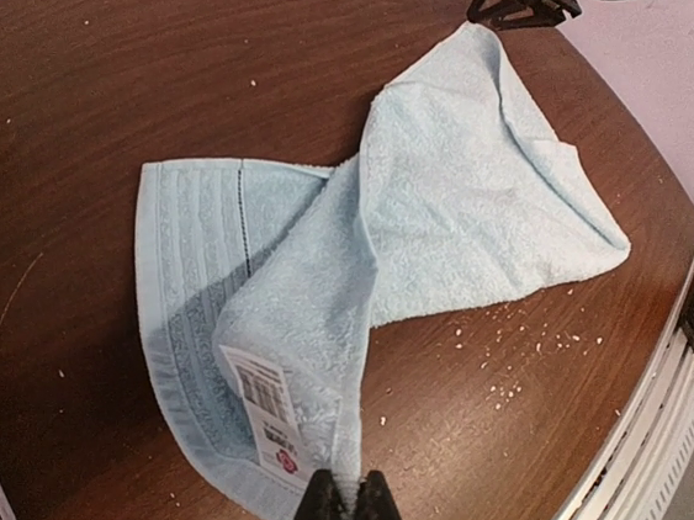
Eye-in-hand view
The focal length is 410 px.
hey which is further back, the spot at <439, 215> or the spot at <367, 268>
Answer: spot at <439, 215>
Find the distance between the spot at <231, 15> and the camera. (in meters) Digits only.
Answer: 0.332
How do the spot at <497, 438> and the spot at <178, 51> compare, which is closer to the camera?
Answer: spot at <497, 438>
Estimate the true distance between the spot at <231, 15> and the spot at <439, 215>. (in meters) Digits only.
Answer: 0.265
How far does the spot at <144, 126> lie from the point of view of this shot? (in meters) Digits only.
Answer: 0.266
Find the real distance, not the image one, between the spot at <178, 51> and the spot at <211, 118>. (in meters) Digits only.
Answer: 0.084
